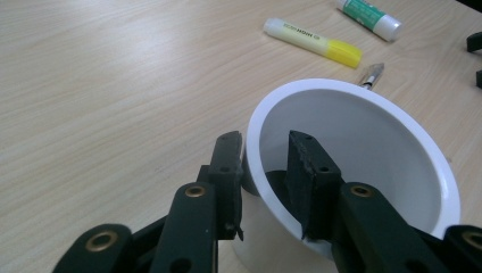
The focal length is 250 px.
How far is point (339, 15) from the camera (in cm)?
36.6
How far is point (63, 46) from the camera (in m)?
0.248
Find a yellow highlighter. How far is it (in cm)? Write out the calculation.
Position in the image: (335, 49)
Opposite edges: (265, 22), (359, 59)
Size in the image = √((359 − 265)² + (59 − 22)²) = 101 px
Real size ≈ 12.0 cm
Distance = focal length × real size ÷ size in the image = 250 × 12.0 ÷ 101 = 29.7 cm
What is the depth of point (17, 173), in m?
0.172
